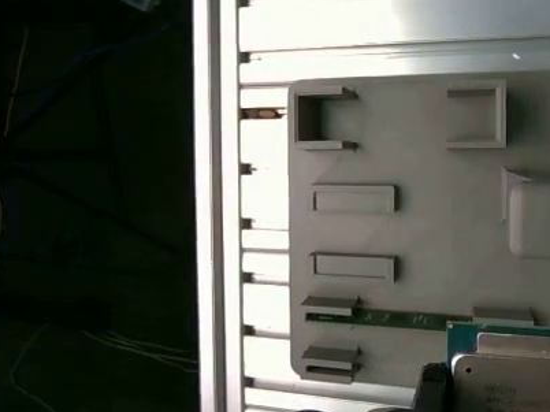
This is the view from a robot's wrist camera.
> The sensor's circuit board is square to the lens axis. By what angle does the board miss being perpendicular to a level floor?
70 deg
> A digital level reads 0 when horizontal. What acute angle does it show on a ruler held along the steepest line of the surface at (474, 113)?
4 deg
